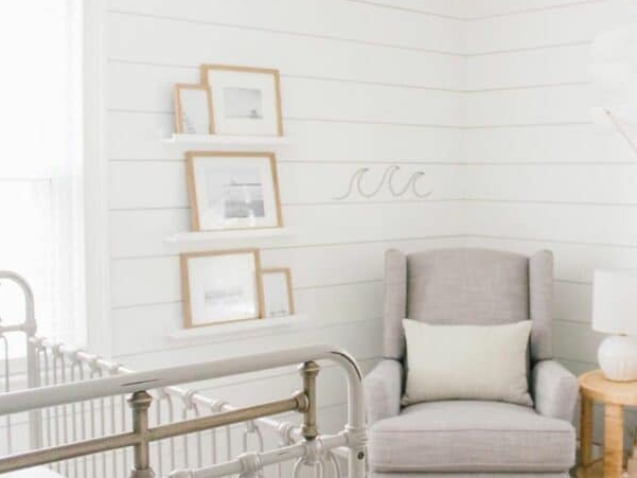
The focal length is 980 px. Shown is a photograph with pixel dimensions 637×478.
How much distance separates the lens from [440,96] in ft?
14.0

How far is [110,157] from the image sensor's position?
10.5 ft

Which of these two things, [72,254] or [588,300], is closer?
[72,254]

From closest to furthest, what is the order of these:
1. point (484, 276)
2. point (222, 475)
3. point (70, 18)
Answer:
point (222, 475)
point (70, 18)
point (484, 276)

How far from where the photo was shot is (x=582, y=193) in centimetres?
393

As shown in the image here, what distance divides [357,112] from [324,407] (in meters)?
1.19

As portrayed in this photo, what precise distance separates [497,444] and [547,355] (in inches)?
24.9

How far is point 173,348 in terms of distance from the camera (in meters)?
3.38

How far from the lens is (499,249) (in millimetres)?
4231

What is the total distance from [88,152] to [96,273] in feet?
1.29

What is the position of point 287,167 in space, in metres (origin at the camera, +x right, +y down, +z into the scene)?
(-0.12, -0.27, 3.69)

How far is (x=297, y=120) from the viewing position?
3.72 m

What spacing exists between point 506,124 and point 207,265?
1525mm

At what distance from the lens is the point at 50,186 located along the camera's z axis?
3.14 m

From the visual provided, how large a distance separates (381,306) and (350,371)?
2200 mm

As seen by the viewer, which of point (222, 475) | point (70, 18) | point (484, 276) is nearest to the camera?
point (222, 475)

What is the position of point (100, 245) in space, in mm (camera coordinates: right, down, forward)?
(-709, 21, 3180)

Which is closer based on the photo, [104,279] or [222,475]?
[222,475]

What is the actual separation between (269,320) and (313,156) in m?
0.67

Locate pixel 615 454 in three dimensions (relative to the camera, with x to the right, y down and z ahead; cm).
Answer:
(101, 73, 330)

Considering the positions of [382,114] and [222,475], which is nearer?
[222,475]

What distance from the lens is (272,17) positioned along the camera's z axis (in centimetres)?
363

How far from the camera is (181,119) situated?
10.9 feet
